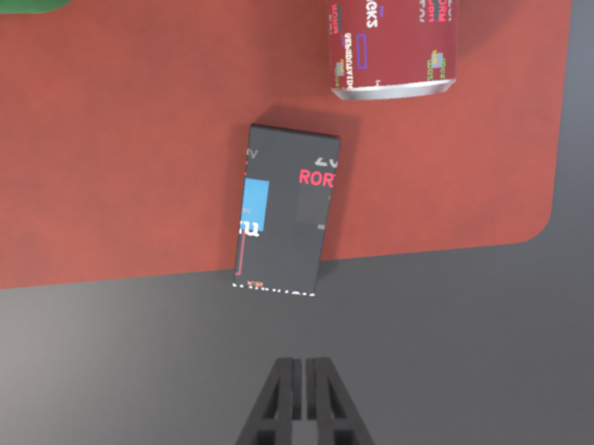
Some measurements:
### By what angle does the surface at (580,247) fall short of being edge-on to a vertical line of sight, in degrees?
90°

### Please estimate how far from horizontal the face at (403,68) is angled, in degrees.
2°

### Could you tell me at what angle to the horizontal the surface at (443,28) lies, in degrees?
35°

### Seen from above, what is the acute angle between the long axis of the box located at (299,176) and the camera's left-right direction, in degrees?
82°

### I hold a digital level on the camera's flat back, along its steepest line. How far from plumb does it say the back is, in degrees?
71°

